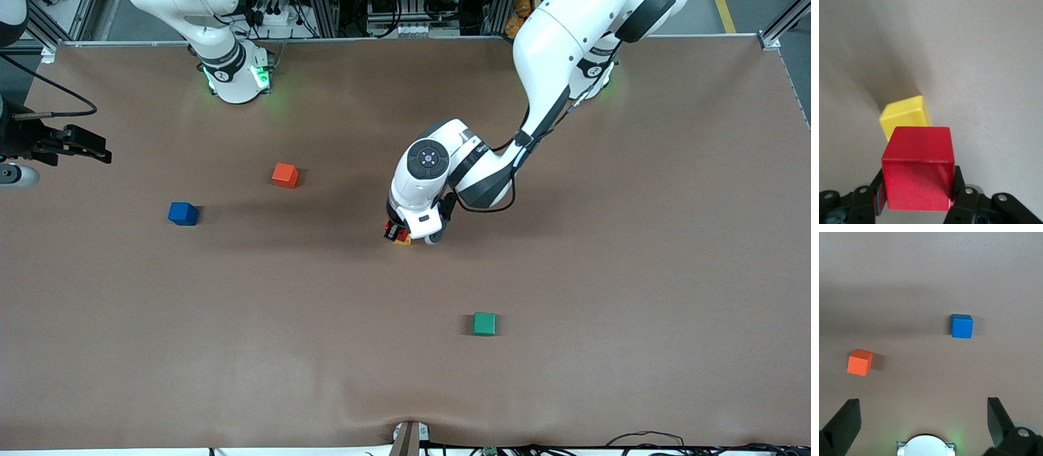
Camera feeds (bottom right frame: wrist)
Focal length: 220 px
width of the blue block near (962, 326) ... 0.055 m
range the blue block near (962, 326) to the orange-red cube near (860, 363) ... 0.283 m
